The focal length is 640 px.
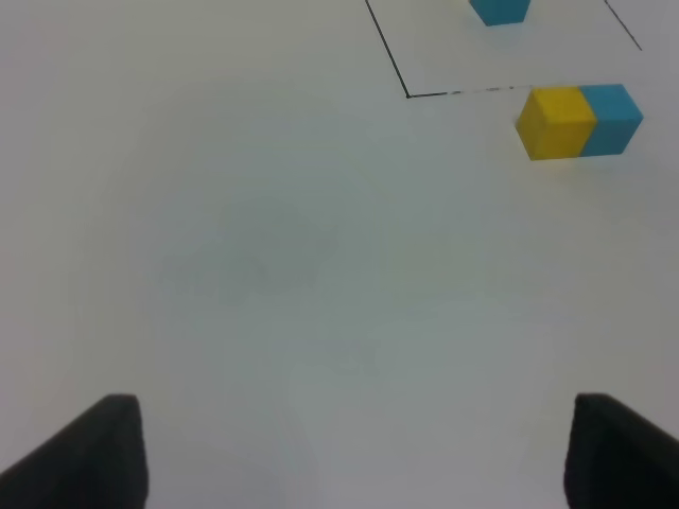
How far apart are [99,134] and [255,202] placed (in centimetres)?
13.4

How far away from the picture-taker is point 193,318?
399 millimetres

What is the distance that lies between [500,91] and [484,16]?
108mm

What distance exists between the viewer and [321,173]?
0.478 meters

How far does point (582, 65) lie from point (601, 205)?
0.548 ft

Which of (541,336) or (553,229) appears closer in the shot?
(541,336)

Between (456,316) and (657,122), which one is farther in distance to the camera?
(657,122)

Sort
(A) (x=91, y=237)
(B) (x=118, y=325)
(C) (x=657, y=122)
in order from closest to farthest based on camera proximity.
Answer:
(B) (x=118, y=325)
(A) (x=91, y=237)
(C) (x=657, y=122)

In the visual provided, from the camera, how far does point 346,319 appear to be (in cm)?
40.6

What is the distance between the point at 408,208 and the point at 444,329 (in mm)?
99

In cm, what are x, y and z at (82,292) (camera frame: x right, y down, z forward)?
(-15.9, 2.5, 40.5)

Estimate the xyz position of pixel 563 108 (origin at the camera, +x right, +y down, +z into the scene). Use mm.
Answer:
(170, -107, 488)

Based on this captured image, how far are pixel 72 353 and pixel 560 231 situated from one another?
1.087ft

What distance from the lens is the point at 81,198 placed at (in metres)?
0.449

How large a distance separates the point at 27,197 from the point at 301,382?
0.233 metres

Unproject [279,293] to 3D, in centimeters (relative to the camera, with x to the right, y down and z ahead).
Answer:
(-3.7, 2.7, 41.4)

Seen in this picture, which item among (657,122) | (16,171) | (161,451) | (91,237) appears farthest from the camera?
(657,122)

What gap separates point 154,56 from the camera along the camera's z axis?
0.543m

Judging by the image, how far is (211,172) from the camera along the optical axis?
0.471m

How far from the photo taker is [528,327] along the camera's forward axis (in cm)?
41.1

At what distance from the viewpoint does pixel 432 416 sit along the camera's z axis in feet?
1.220

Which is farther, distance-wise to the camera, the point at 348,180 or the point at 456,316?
the point at 348,180

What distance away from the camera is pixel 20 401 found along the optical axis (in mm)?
360
